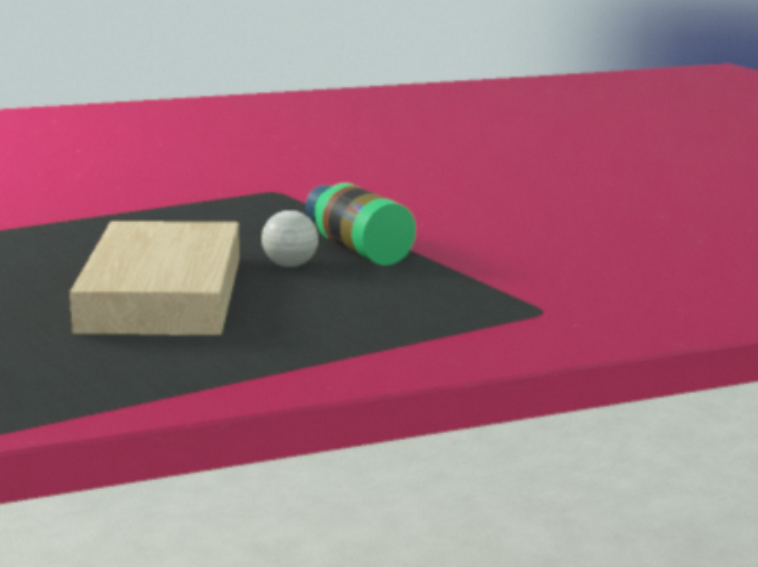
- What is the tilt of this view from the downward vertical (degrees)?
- 72°
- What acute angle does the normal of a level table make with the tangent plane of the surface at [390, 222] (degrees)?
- 0°
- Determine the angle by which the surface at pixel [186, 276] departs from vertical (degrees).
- 90°
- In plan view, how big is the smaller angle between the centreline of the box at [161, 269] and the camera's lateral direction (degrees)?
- 89°
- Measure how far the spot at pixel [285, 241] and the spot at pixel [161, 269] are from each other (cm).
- 11.0 cm
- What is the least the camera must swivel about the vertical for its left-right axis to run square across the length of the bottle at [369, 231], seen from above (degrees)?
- 32°
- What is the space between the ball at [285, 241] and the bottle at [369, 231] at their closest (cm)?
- 2.1 cm
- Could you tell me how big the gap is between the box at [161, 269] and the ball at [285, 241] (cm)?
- 1.8 cm
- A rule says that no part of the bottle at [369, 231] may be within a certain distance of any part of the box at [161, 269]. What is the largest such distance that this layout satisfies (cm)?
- 6.6 cm
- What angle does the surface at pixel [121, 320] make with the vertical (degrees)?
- 0°
